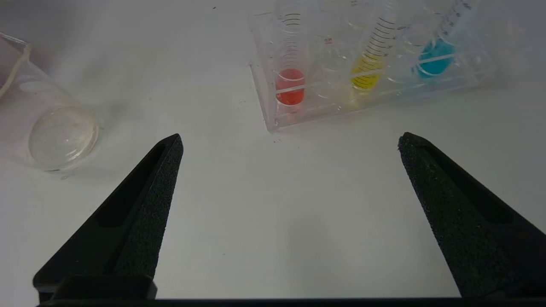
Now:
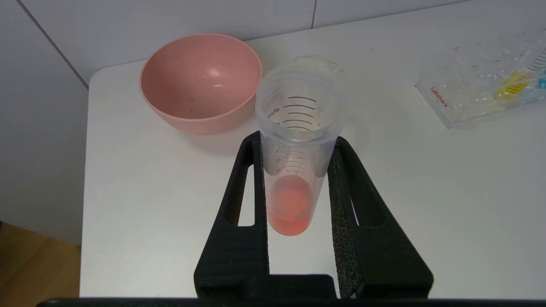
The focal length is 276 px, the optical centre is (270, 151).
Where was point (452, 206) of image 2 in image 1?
[230, 252]
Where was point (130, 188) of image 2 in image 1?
out of view
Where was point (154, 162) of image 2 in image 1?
out of view
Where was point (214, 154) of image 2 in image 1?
out of view
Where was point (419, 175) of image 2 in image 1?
[202, 204]
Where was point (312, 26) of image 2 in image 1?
out of view
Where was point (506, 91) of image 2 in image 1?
[354, 84]
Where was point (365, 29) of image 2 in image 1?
out of view
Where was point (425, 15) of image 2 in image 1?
out of view
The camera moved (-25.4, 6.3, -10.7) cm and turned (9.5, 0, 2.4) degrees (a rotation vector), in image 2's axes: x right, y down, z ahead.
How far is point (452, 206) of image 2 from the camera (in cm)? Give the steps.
Match in image 1: (230, 252)
Lens distortion: small
With the camera's turn undone = (230, 252) rotated by (-9.5, 0, -2.4) degrees = (232, 310)
Disparity in x = 232 − 452 = -220 px
Pixels from centre = 232 − 270 = -38 px
Depth = (focal length × move right − pixels from centre × move ahead) ÷ disparity = (276 × (-25.4) − (-38) × (-10.7)) ÷ (-220) = (-7010.4 − 406.6) ÷ (-220) = -7417 ÷ (-220) = 33.7 cm
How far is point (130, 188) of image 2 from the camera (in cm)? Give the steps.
Match in image 1: out of view, so can't triangulate
Depth ≈ 34.7 cm
